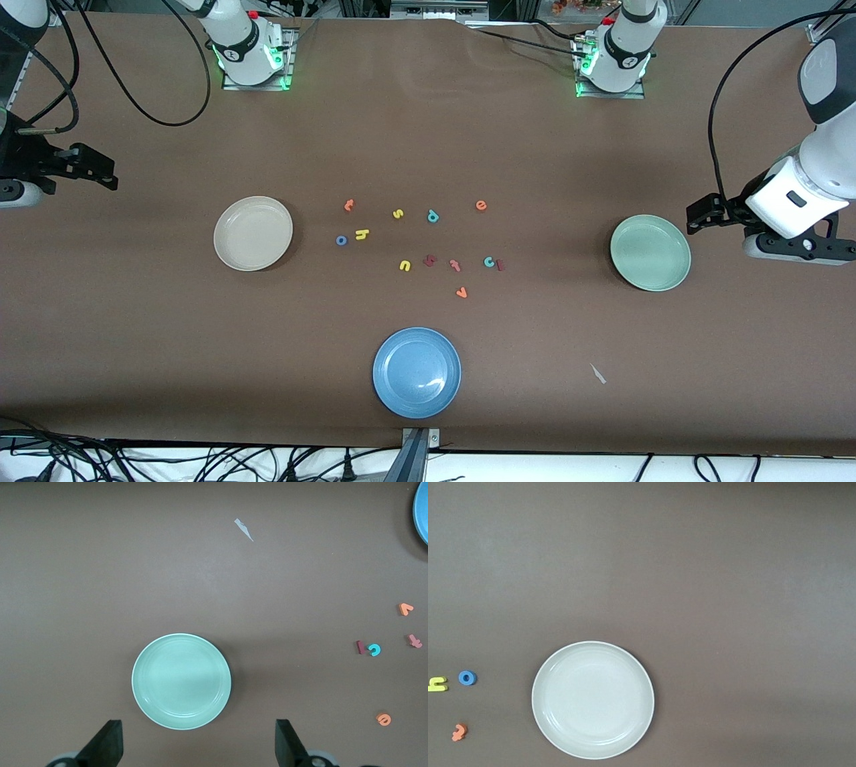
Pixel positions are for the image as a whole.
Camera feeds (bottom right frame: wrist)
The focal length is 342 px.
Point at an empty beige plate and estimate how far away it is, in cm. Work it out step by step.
Location: (592, 699)
Edge pixels: (531, 700), (654, 700)
Apparent size = 654 - 531 = 123 px
True size ≈ 20.1 cm
Distance from the camera = focal length * true size / apparent size = 342 * 20.1 / 123 = 55.9 cm
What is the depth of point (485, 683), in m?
0.571
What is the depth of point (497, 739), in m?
0.587
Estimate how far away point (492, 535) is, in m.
0.532
